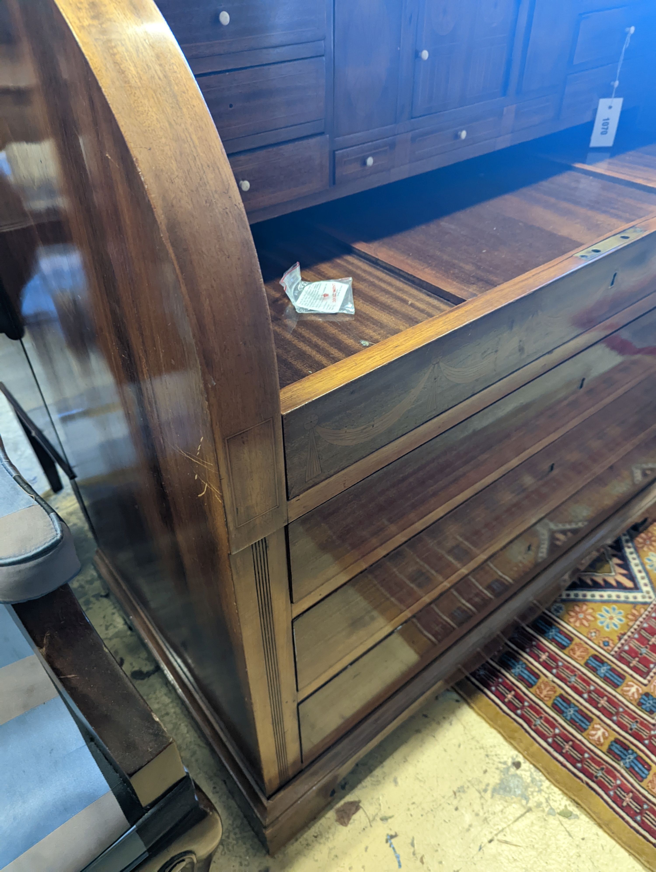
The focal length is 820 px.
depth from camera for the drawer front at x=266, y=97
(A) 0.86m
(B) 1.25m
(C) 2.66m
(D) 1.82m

B

